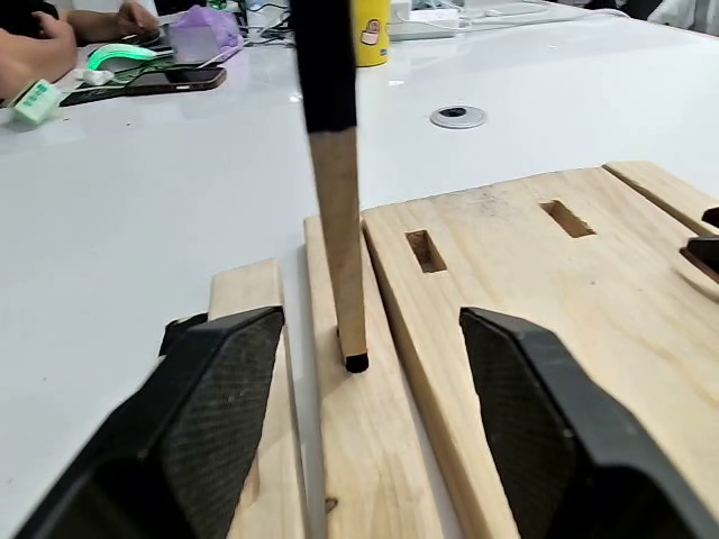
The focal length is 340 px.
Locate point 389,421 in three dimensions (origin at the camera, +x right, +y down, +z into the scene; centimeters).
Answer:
(0.8, 4.7, 12.7)

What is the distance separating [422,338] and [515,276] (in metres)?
0.060

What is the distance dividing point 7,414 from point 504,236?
10.90 inches

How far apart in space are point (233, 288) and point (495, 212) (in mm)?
160

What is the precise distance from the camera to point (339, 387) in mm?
138

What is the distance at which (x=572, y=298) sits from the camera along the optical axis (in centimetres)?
15.7

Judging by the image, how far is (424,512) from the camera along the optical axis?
10.6 cm

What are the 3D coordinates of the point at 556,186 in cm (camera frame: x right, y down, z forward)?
(12.3, -7.0, 22.2)

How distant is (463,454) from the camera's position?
115 mm

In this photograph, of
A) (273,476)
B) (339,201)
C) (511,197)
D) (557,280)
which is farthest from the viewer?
(511,197)

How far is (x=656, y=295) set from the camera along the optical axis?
15.4cm

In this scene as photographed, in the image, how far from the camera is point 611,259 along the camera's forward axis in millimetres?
173

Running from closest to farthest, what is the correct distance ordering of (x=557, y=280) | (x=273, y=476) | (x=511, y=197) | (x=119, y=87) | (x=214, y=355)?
(x=214, y=355)
(x=273, y=476)
(x=557, y=280)
(x=511, y=197)
(x=119, y=87)

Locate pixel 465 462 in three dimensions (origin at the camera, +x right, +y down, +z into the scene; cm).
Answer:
(3.3, 5.6, 11.3)

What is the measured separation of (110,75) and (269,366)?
772 millimetres

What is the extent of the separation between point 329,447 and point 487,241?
5.25 inches

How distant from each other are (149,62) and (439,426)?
830mm

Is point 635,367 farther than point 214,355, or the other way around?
point 635,367

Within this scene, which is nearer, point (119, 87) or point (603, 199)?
point (603, 199)

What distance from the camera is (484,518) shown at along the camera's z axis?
0.102m

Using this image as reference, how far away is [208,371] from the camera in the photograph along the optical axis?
61 millimetres

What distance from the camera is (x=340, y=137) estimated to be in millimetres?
75
